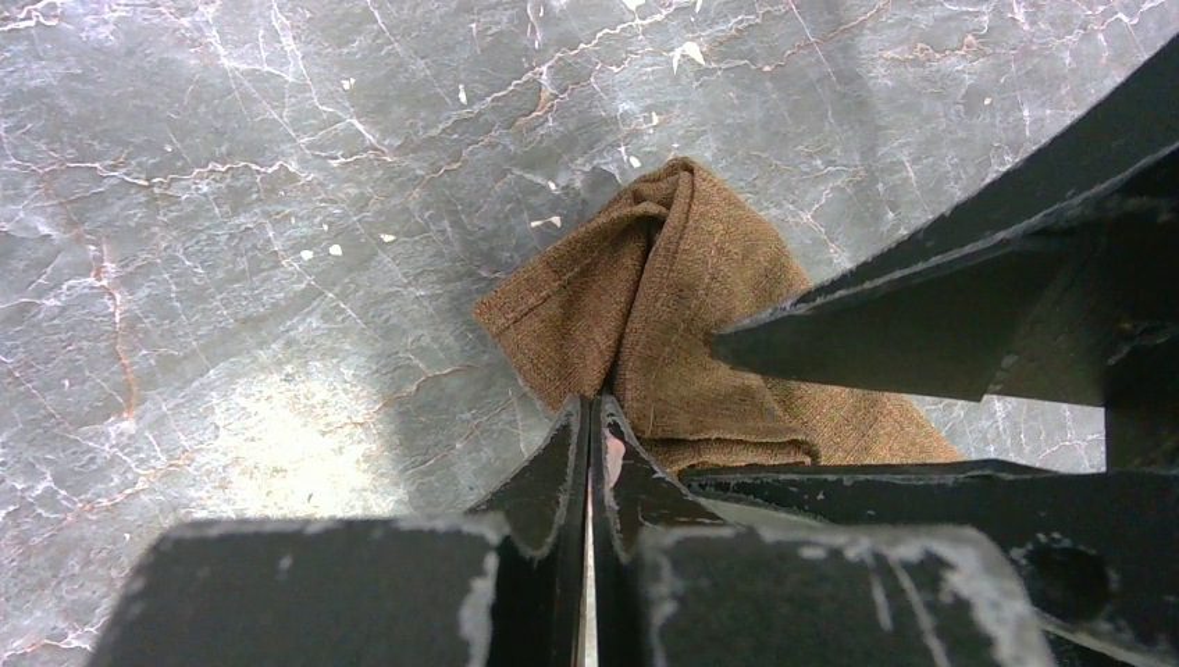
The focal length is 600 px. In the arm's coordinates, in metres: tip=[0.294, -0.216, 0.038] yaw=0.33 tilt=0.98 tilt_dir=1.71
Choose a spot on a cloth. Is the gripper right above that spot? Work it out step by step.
Cloth: at (604, 316)
Where the gripper would land: (565, 406)
Error right in the picture ≈ 0.004 m
Error up in the picture ≈ 0.023 m
Picture right, in the arm's axes = (cos(yaw), sin(yaw)) = (cos(0.33), sin(0.33)) = (0.946, 0.324)
Picture up, in the arm's axes = (-sin(yaw), cos(yaw)) = (-0.324, 0.946)
Move = error right × picture right + error up × picture up = 0.004 × (0.946, 0.324) + 0.023 × (-0.324, 0.946) = (-0.004, 0.023) m
Target = tip + move = (0.294, -0.216) + (-0.004, 0.023) = (0.290, -0.193) m
Length of the move = √((-0.004)² + 0.023²) = 0.023 m
Lined up (within 0.02 m)? 0.023 ≥ 0.02, so no
